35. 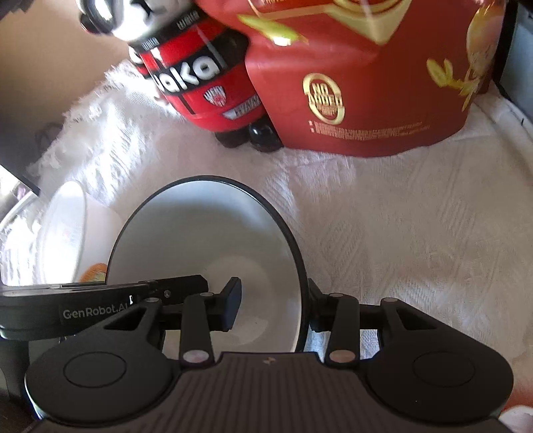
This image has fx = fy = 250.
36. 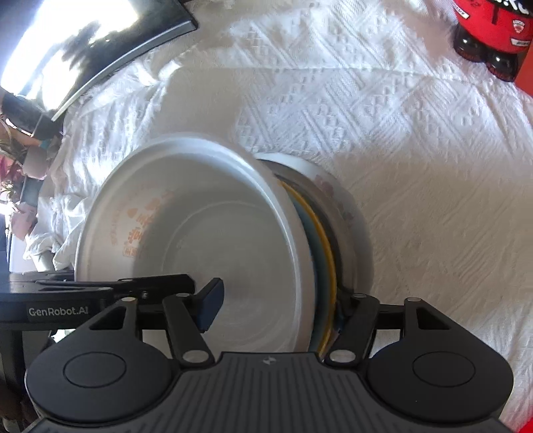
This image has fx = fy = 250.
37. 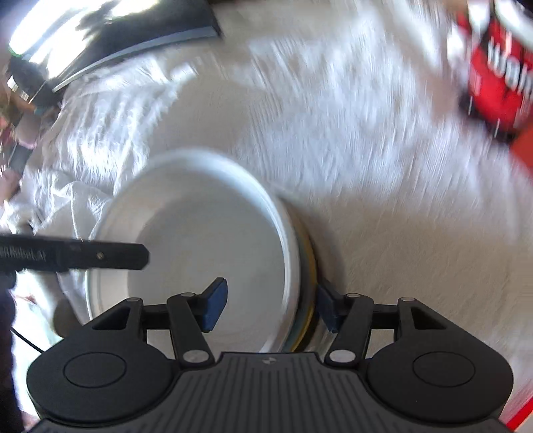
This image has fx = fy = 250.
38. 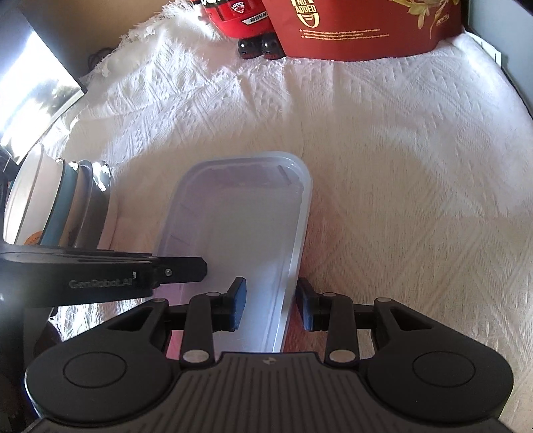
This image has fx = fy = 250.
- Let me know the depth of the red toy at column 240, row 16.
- 209 millimeters.
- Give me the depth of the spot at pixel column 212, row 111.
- 274 millimeters.
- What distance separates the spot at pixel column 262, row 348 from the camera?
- 144 millimeters.
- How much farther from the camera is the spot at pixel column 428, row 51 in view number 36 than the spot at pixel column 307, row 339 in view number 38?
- 39 millimeters.
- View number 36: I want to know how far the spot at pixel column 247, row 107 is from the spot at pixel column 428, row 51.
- 225 millimeters.
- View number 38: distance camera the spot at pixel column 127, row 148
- 325 millimeters.
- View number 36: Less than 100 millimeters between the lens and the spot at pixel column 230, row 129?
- No.
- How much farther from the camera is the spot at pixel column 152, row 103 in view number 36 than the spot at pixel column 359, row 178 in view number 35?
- 80 millimeters.
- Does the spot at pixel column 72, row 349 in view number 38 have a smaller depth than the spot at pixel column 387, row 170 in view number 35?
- Yes.
